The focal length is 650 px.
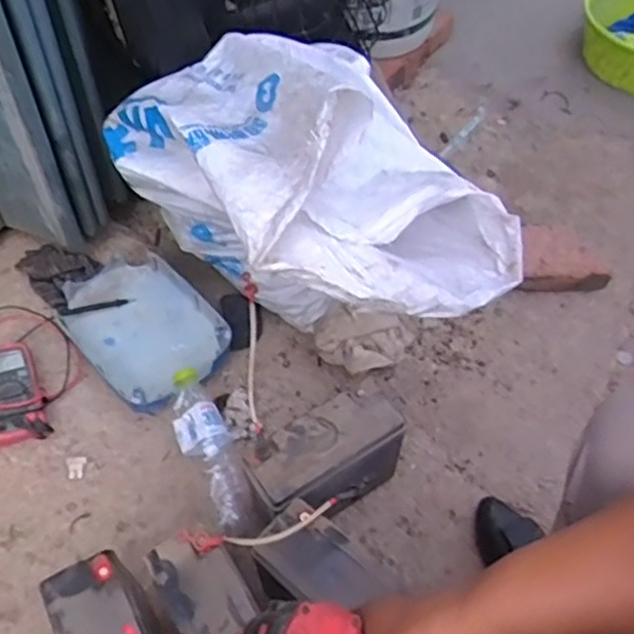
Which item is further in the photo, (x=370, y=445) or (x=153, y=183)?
(x=153, y=183)

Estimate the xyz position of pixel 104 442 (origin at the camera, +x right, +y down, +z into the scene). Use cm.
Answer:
(-29.1, 17.2, 88.7)

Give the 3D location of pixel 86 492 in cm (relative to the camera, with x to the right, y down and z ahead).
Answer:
(-30.0, 22.9, 84.5)

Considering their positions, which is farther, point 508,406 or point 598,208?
point 598,208

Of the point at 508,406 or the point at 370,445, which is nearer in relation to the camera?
the point at 370,445

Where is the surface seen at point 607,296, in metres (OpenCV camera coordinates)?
(0.481, -0.033, 1.072)

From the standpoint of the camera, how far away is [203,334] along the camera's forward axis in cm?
97.9

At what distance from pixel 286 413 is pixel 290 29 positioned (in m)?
0.547

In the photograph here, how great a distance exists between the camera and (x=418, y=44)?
51.66 inches

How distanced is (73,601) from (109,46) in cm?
77.9

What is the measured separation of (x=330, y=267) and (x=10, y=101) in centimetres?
48.9

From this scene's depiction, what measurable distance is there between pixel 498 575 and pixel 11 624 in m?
0.631

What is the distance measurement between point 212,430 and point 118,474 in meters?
0.152

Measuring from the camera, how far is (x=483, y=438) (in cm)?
90.5

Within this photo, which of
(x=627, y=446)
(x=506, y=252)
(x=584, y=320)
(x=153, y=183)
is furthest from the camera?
(x=584, y=320)

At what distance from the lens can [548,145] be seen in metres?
1.272

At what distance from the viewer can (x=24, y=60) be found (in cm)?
79.2

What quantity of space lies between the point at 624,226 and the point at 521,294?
275 mm

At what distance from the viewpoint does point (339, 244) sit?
25.53 inches

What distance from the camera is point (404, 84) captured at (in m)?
1.361

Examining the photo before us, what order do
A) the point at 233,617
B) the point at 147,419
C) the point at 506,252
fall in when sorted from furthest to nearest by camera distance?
1. the point at 147,419
2. the point at 506,252
3. the point at 233,617

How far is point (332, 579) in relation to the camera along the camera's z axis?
633 millimetres

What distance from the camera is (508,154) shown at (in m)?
1.256
